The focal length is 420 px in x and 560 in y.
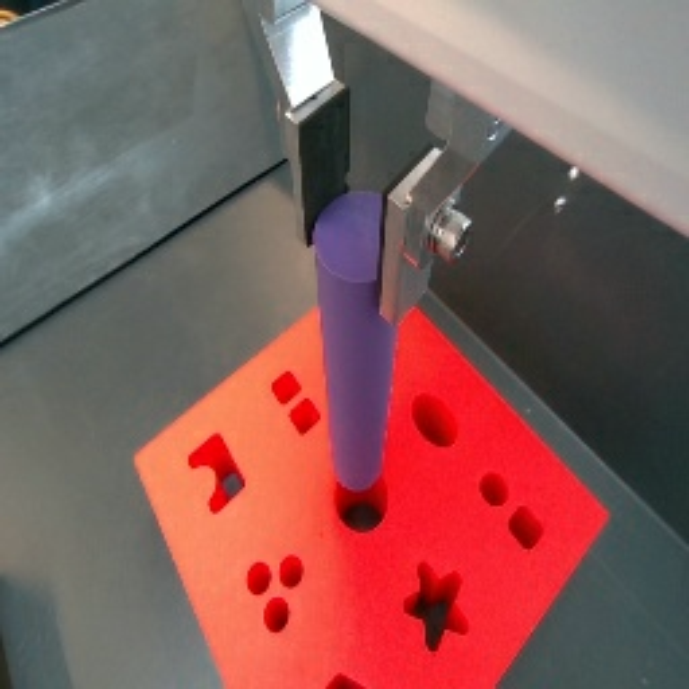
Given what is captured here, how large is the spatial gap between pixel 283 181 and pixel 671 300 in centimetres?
39.6

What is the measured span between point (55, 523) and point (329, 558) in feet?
0.747

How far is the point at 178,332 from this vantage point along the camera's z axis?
0.412 meters

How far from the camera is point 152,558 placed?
0.312m

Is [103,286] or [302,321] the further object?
[103,286]

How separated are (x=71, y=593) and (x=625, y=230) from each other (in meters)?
0.424

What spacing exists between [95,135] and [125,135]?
0.029m

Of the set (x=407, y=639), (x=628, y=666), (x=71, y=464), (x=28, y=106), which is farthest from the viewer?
(x=28, y=106)

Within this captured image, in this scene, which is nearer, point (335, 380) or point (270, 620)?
point (335, 380)

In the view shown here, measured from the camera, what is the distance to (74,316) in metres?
0.426

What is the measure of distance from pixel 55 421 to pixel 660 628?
48.4 centimetres

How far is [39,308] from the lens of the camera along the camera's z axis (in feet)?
1.379

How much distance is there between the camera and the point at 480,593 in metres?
0.246

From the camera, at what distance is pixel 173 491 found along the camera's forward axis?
0.932 feet

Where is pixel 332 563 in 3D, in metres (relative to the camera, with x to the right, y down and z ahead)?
(-0.003, 0.101, 0.258)

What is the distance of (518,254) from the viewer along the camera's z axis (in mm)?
336

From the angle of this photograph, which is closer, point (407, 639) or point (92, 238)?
point (407, 639)

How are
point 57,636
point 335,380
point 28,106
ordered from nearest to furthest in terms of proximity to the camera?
1. point 335,380
2. point 57,636
3. point 28,106

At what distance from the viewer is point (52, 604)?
0.300 m

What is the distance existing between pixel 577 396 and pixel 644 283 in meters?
0.091

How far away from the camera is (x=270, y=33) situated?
0.125 metres

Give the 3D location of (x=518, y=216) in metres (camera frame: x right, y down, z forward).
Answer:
(0.141, -0.074, 0.325)

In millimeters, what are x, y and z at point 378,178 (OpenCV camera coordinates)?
(45, -135, 458)
